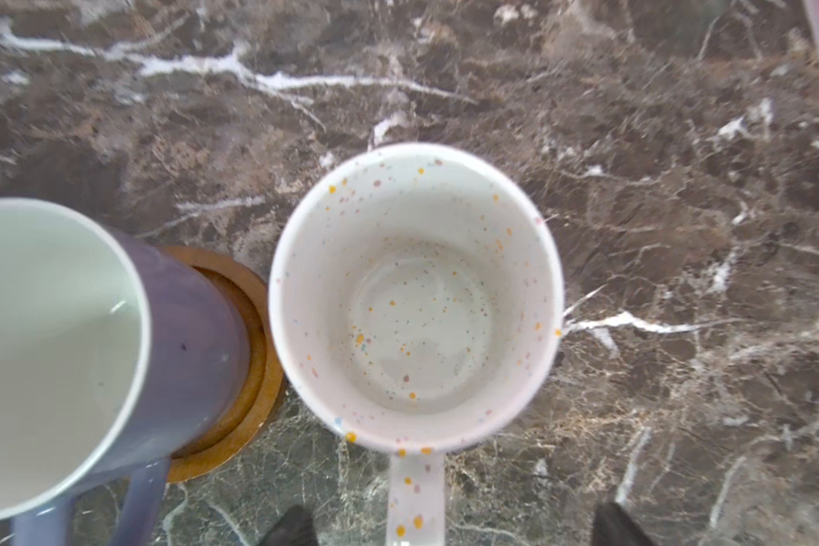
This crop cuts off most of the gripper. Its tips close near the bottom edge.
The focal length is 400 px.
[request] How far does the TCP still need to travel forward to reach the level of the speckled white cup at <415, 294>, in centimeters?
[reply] 13.3 cm
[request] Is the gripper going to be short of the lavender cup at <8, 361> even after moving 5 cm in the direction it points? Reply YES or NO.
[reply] YES
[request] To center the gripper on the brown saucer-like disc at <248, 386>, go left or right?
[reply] Left
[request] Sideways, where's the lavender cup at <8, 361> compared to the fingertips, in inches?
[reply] 6.7 in left
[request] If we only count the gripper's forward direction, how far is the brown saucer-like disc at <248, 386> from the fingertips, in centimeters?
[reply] 10.2 cm
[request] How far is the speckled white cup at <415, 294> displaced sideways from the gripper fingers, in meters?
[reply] 0.017 m left
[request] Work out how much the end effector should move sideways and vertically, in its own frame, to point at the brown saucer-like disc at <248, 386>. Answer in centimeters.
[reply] 10.0 cm left, 4.1 cm down
